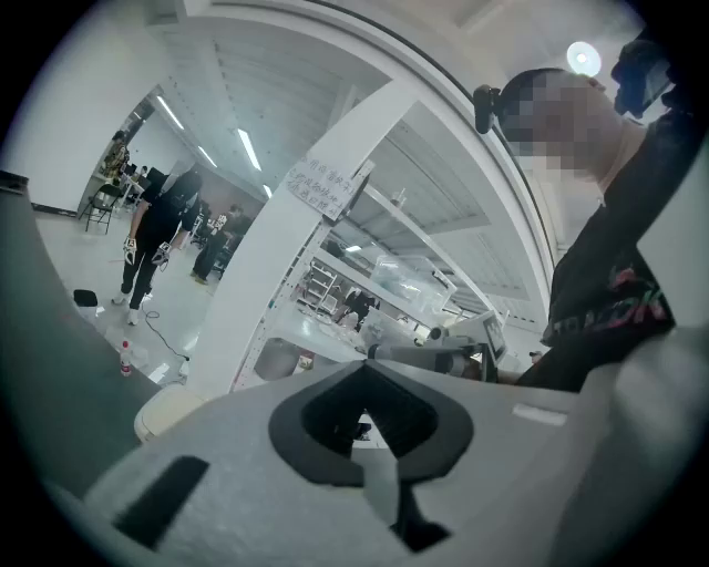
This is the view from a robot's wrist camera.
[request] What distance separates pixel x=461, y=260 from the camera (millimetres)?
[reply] About 2910 millimetres from the camera.
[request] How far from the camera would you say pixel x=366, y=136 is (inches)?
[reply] It's about 27.8 inches away.
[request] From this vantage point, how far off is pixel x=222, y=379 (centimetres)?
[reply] I'd say 59.6 centimetres.
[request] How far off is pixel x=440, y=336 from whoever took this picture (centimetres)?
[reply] It's about 20.4 centimetres away.
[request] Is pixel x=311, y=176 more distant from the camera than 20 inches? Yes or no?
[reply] Yes.
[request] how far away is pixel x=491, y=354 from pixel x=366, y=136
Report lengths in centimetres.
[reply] Just about 100.3 centimetres.
